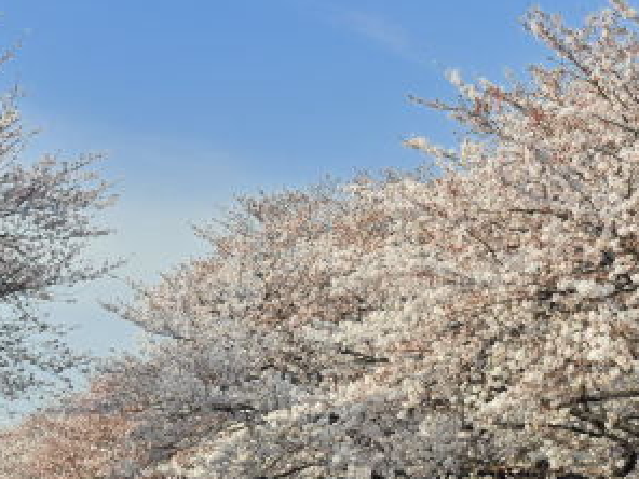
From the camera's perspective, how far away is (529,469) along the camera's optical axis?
19981mm

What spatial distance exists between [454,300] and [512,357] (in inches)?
36.9

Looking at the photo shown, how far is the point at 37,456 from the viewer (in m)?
37.6

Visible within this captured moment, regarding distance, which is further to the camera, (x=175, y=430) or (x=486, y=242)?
(x=175, y=430)

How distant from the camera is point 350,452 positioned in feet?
61.0

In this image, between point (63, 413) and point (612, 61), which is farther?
point (63, 413)

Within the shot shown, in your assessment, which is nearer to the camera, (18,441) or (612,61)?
(612,61)

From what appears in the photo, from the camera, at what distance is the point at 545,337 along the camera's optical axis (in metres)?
17.0

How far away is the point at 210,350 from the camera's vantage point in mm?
25127

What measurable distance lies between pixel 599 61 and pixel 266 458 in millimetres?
7742

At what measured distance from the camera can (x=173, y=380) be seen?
24.8m

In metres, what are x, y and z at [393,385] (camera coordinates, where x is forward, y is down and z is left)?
(18.64, 1.84, -0.94)

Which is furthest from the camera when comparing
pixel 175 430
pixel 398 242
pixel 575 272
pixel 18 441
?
pixel 18 441

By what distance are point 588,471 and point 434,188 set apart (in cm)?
571

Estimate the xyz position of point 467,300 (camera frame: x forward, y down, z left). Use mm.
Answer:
(17001, 709, -1701)

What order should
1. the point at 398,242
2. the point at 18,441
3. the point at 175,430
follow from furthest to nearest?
the point at 18,441, the point at 175,430, the point at 398,242

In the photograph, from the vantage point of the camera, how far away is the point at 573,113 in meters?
17.2

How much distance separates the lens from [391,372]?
18.2 meters

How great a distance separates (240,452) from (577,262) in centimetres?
658

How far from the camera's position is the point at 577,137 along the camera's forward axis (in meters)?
17.3

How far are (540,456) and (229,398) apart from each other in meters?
6.57

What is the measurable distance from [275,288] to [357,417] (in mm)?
10559

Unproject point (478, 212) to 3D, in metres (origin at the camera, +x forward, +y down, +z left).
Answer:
(17.54, -0.32, -1.88)
